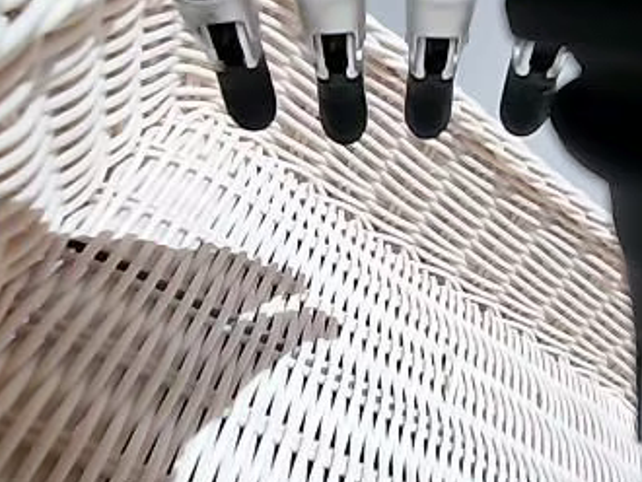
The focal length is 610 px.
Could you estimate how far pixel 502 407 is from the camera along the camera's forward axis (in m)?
0.247

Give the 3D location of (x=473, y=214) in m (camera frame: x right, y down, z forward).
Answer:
(0.067, -0.011, 0.266)

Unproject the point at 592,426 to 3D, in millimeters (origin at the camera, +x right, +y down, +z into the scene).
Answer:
(128, 88, 275)

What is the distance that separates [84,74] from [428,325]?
0.156m

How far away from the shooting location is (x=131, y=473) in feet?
0.495

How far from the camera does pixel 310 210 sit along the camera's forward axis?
25.8 centimetres

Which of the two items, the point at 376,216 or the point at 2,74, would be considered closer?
the point at 2,74

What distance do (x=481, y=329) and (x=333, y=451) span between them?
0.109 m

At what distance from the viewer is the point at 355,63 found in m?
0.144

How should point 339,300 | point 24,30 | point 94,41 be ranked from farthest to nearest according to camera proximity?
point 339,300 > point 94,41 > point 24,30

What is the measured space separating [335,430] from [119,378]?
7.1cm

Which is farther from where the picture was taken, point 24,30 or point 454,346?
point 454,346

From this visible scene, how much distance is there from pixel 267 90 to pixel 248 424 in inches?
3.80

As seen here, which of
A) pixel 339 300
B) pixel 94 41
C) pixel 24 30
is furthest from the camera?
pixel 339 300

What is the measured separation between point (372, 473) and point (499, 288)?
0.123m

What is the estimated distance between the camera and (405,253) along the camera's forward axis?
273mm

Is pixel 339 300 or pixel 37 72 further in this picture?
pixel 339 300

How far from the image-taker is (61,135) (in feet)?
0.565

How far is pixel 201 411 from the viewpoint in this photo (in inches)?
6.88

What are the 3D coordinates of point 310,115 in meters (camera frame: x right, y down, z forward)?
(-0.004, -0.051, 0.254)

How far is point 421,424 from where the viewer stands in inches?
8.56

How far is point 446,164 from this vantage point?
10.10 inches

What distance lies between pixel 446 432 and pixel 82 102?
0.537 ft
